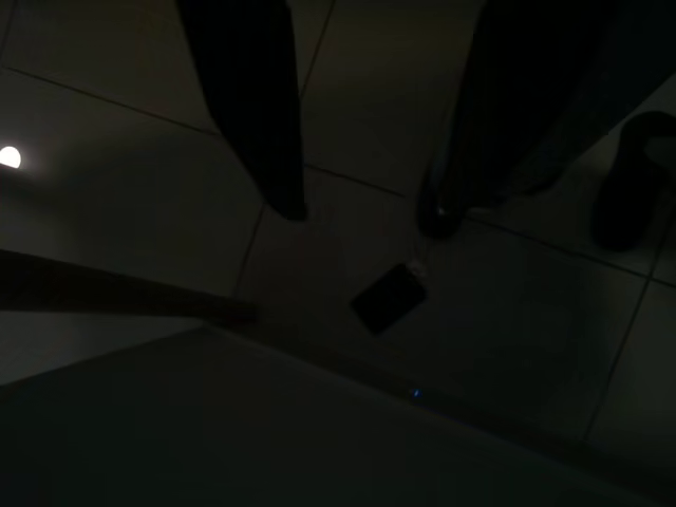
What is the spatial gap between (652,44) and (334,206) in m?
0.590

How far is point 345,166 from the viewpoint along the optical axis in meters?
0.644

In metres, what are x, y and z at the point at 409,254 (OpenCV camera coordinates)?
(0.106, -0.010, 0.630)

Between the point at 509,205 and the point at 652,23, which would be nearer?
the point at 652,23

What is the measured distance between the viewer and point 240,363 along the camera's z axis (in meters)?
0.461

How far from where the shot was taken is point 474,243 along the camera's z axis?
0.613 meters

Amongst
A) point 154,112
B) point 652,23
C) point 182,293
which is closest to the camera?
point 652,23

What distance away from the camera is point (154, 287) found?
497 millimetres

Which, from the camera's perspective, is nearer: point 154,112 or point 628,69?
point 628,69

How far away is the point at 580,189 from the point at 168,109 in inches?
25.95

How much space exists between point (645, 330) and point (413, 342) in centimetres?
32.5

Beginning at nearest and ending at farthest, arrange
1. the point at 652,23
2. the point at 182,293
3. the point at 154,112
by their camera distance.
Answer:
1. the point at 652,23
2. the point at 182,293
3. the point at 154,112

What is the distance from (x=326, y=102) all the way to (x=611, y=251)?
0.468 metres

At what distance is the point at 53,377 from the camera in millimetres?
330

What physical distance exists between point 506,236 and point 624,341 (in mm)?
223

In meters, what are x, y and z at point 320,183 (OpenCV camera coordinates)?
(-0.028, -0.120, 0.652)

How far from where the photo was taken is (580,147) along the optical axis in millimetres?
92

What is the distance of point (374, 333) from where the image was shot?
64.1cm

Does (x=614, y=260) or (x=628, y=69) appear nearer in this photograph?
(x=628, y=69)

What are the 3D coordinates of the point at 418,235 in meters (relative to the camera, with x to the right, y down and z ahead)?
(0.120, -0.038, 0.627)

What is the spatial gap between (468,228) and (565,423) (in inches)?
12.26

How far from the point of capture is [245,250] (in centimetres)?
67.8

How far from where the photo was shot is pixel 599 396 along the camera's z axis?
1.956ft
